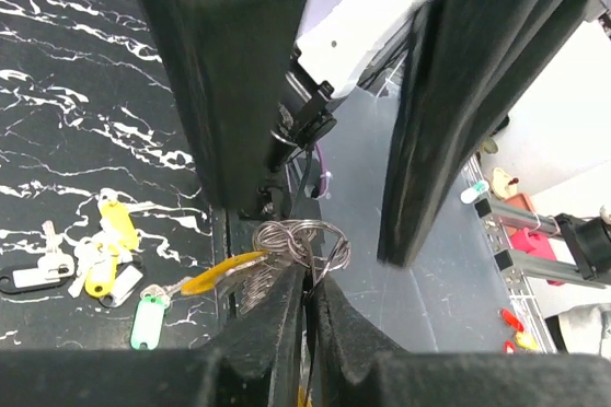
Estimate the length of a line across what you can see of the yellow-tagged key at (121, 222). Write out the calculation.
Actual size ~ 5.0 cm
Edge pixels: (108, 201), (136, 247)
Size in pixels = sqrt((136 - 108)**2 + (247 - 201)**2) = 54 px
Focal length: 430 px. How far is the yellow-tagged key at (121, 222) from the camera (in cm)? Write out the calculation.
Distance from the camera = focal length * actual size / size in pixels = 430 * 5.0 / 54 = 39.8 cm
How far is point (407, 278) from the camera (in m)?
0.590
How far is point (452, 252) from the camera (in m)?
0.687
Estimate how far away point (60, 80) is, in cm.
42.8
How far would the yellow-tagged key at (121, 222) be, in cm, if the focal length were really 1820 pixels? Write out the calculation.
Distance from the camera = focal length * actual size / size in pixels = 1820 * 5.0 / 54 = 168.5 cm
